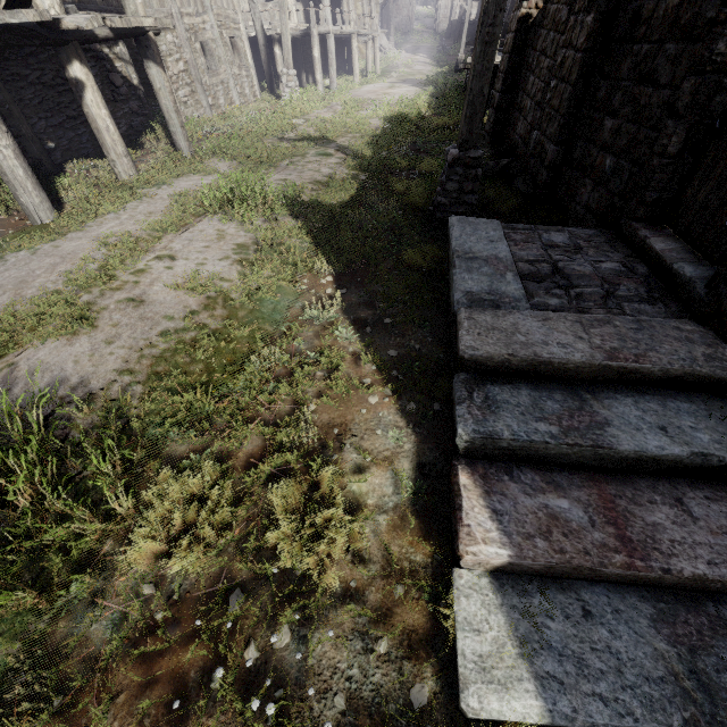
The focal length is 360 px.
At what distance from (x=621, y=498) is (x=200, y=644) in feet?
9.95

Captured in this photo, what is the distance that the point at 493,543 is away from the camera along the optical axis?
234cm

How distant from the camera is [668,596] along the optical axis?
2410mm

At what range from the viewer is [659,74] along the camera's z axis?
4.50 m

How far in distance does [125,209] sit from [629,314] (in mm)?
7735

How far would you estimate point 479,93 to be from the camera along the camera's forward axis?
5.38 metres

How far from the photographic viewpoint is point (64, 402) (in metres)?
3.24

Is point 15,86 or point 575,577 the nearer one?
point 575,577

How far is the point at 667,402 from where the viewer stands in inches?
119

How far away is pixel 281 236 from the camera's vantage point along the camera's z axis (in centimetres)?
575

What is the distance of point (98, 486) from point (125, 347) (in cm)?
157

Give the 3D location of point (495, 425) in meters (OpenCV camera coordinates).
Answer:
(1.00, 0.47, 2.75)

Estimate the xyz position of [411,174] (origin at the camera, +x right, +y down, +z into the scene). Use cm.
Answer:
(119, -468, 899)

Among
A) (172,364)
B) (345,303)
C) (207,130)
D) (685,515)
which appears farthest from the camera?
(207,130)

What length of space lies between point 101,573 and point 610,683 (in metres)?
3.30

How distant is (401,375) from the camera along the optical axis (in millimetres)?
3918

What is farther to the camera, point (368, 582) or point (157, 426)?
point (157, 426)

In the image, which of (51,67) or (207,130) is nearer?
(51,67)

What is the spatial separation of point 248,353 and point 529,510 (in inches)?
124

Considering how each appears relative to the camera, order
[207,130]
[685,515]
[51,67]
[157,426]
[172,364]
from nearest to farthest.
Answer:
[685,515] → [157,426] → [172,364] → [51,67] → [207,130]

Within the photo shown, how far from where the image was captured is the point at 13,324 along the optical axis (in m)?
4.09

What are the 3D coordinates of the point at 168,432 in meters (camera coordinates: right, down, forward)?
(-1.73, 0.61, 3.23)

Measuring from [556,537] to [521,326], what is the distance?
1784 millimetres
